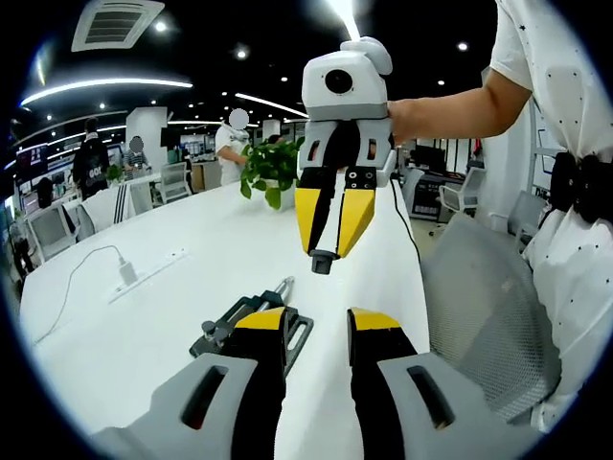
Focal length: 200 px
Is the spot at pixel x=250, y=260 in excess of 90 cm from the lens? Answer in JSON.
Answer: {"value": false}
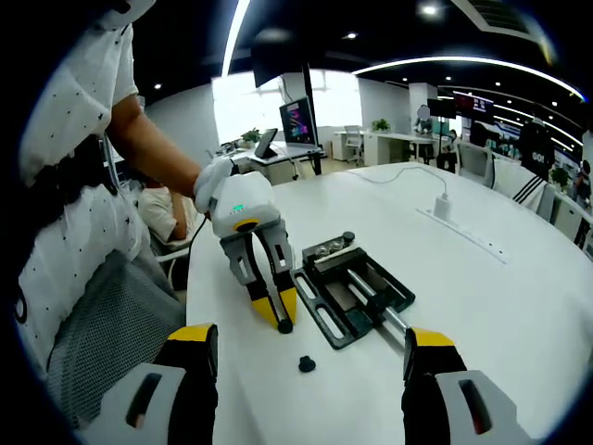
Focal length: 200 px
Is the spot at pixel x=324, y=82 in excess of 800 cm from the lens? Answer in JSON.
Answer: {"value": false}
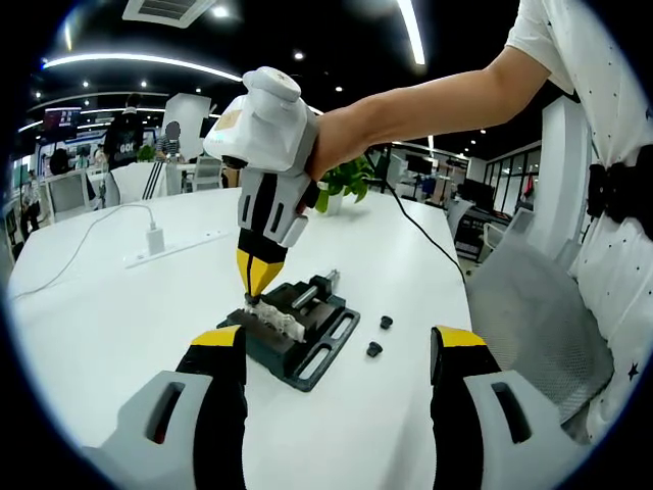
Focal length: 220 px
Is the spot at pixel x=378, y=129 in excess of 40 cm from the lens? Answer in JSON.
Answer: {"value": false}
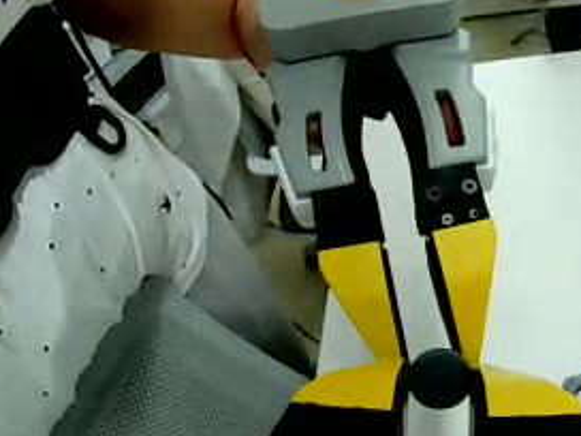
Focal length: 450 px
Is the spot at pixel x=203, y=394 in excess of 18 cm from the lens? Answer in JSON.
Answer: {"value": true}
